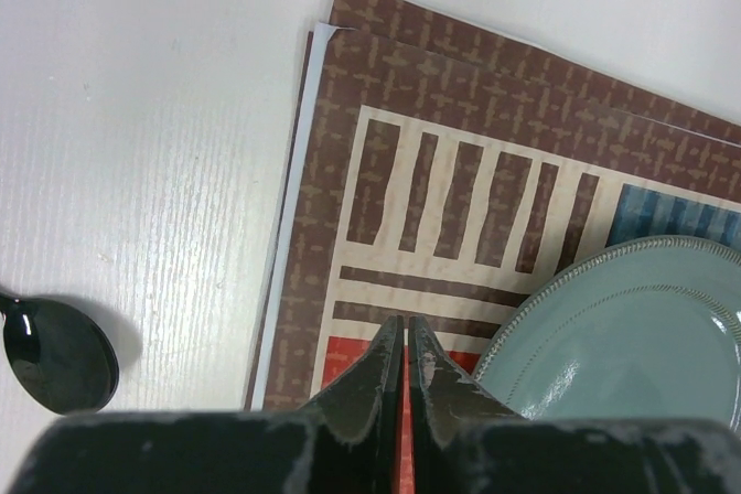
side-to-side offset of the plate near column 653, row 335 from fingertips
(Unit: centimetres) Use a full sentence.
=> With respect to the gripper tips, the lateral displacement of the plate near column 653, row 335 is 13.6 cm right.
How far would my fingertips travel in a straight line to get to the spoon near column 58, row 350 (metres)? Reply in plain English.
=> Straight-line range from the fingertips to the spoon near column 58, row 350: 0.149 m.
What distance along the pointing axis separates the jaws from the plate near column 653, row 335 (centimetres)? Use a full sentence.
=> The approach depth from the fingertips to the plate near column 653, row 335 is about 5.6 cm.
